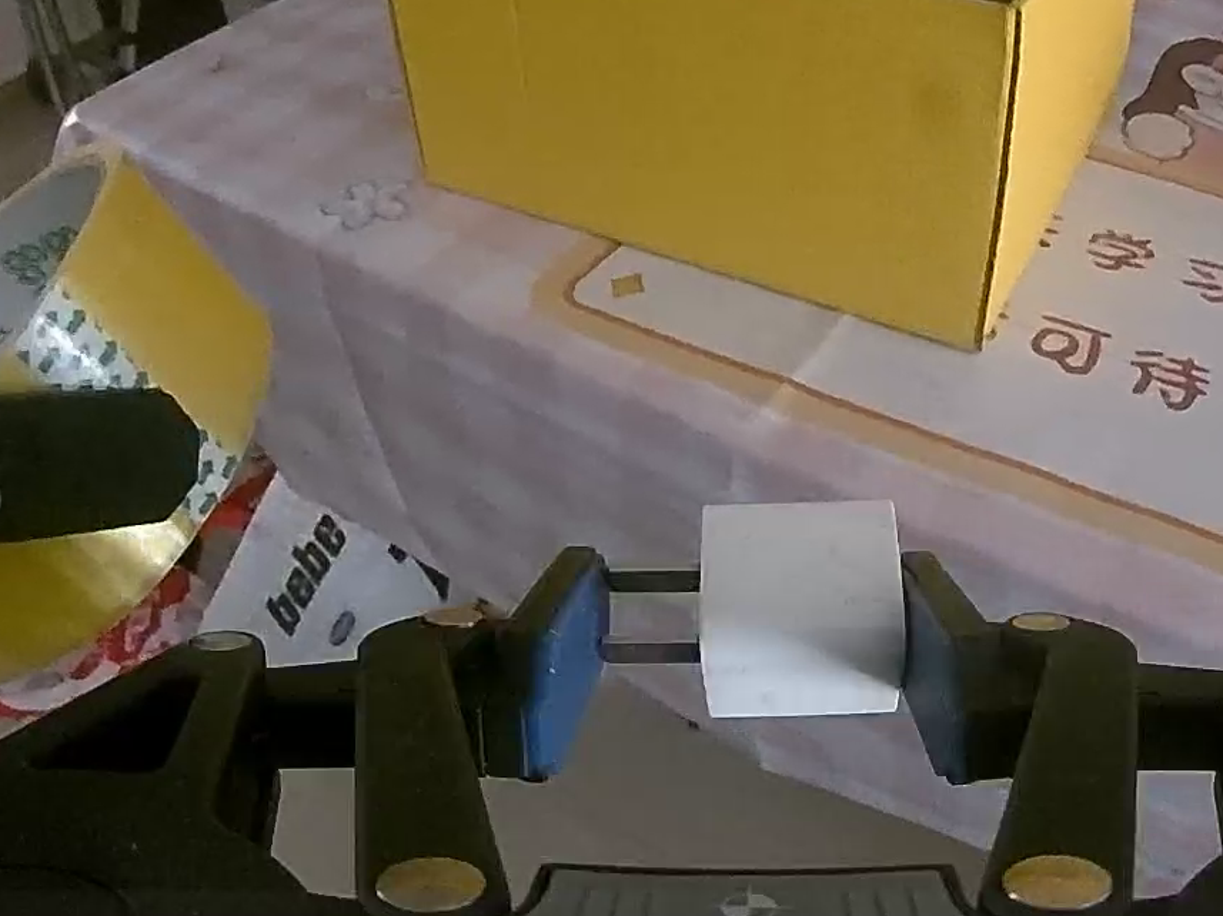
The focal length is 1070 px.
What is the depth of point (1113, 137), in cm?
45.5
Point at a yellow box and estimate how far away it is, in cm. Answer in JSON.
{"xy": [824, 64], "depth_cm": 30.4}
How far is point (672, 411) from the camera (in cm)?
32.5
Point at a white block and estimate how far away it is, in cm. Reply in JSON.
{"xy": [799, 585], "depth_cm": 13.1}
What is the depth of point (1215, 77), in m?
0.509
